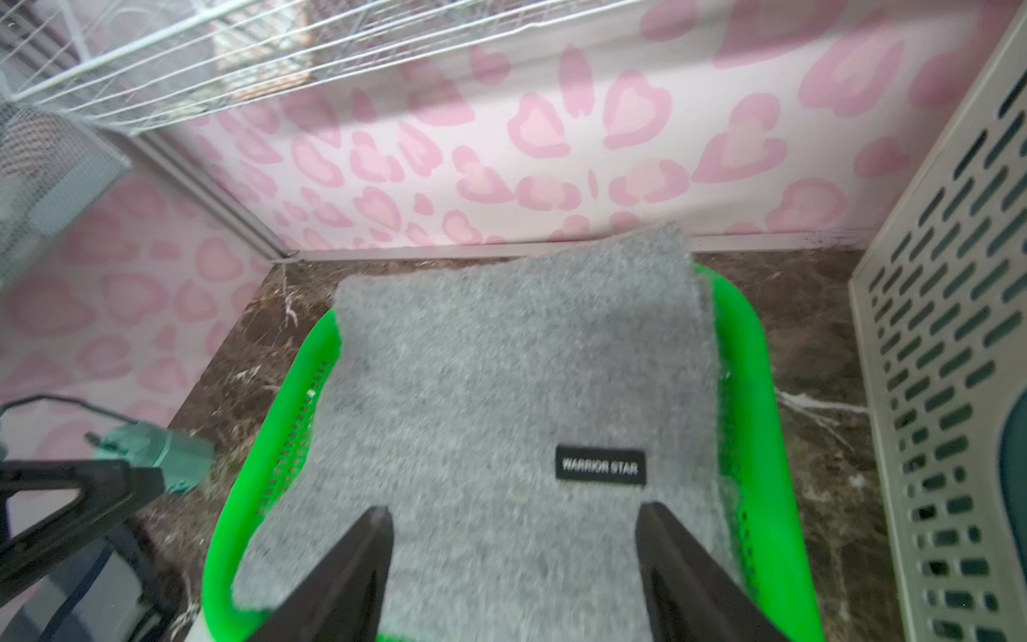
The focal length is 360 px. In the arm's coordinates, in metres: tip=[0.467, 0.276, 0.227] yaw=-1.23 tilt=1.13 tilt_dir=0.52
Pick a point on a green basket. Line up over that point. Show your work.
Green basket: pixel (754, 460)
Spot straight below the gripper: (588, 566)
Error right in the image ≈ 0.087 m
Error up in the image ≈ 0.040 m
Image right, in the arm's axes = (cos(yaw), sin(yaw)) = (cos(-1.23), sin(-1.23)) = (0.334, -0.942)
Image up, in the arm's axes = (-sin(yaw), cos(yaw)) = (0.942, 0.334)
Move = error right · image right + error up · image up = 0.087 · (0.334, -0.942) + 0.040 · (0.942, 0.334) = (0.067, -0.069) m
New position = tip + move = (0.467, 0.276) + (0.067, -0.069) = (0.534, 0.207) m
Length of the move = √(0.067² + (-0.069)²) = 0.096 m
Lined up already (within 0.02 m)? 0.096 ≥ 0.02, so no
